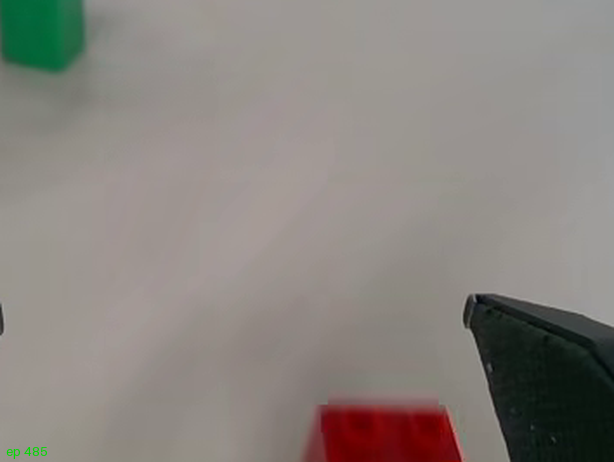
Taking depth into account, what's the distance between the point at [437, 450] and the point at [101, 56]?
Approx. 27.5 cm
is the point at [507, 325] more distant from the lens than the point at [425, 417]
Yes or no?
No
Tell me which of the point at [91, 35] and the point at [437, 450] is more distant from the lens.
The point at [91, 35]
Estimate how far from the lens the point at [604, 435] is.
Approx. 7.5 cm
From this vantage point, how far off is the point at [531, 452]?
Approx. 8.9 cm
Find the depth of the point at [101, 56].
Approx. 35.1 cm
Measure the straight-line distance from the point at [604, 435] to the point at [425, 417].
Approx. 9.4 cm
